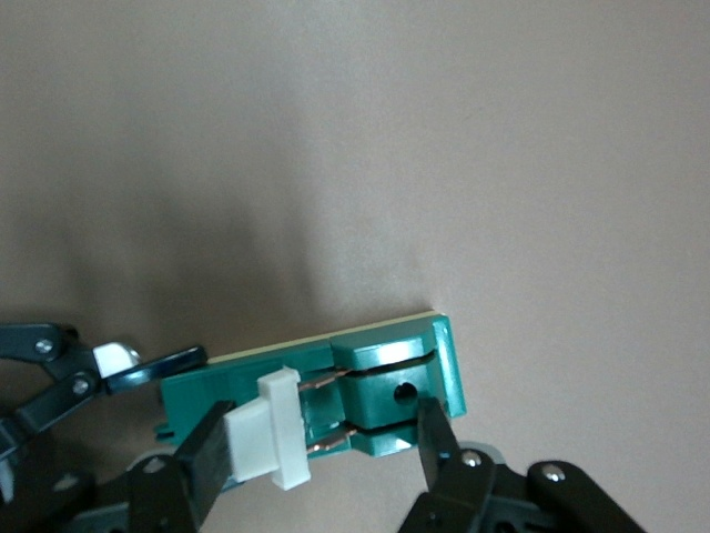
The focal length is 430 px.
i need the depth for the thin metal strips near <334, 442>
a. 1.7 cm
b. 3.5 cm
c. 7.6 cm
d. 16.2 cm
d
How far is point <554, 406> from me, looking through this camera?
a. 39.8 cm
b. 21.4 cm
b
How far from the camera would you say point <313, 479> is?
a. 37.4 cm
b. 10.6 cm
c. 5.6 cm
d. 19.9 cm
d
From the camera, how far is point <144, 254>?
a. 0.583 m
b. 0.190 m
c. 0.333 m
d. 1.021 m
b
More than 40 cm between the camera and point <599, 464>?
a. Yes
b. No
b
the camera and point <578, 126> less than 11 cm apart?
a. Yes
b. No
b
